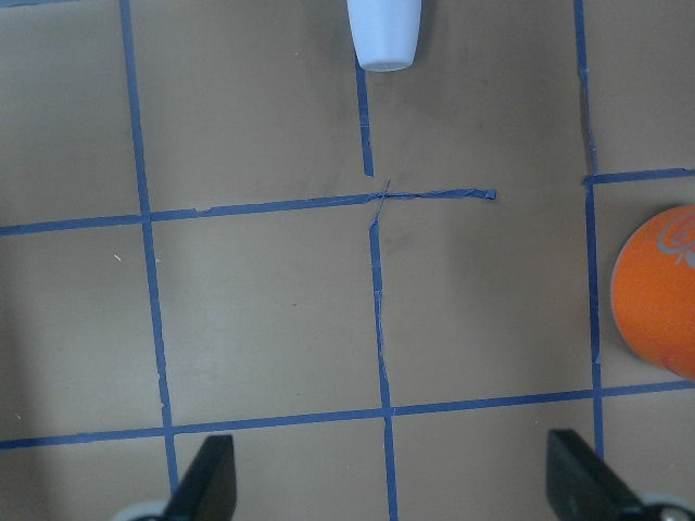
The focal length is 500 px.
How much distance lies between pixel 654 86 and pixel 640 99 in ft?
0.067

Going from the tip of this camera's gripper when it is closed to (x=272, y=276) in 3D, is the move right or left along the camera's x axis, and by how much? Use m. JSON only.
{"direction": "left", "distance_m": 0.096}

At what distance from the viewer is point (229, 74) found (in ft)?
1.751

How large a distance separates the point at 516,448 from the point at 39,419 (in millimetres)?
532

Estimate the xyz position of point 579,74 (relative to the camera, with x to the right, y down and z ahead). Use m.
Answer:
(0.247, -0.201, 0.538)

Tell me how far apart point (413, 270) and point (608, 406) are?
0.881 ft

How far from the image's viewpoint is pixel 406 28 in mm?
477

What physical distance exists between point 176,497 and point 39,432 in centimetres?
55.6

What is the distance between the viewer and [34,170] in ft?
1.765

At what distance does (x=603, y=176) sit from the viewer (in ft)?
1.793

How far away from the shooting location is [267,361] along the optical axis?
55.6cm

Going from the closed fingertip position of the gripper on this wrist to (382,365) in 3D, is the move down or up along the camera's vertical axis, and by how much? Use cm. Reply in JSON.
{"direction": "down", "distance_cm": 5.6}

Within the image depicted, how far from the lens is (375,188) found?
1.786 feet

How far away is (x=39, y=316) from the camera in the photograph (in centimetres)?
54.9

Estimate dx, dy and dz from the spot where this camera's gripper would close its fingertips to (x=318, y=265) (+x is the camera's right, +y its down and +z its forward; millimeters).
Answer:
(-45, -54, 389)

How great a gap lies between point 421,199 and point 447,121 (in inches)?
3.45

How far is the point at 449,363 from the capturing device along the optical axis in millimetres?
558

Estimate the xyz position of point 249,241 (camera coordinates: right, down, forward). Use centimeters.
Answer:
(-10.8, -2.3, 54.6)

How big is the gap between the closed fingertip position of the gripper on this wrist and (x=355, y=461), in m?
0.437

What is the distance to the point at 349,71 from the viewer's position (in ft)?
1.757

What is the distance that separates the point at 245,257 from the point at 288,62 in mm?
213

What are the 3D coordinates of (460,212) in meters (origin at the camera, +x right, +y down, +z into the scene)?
(0.122, -0.054, 0.547)
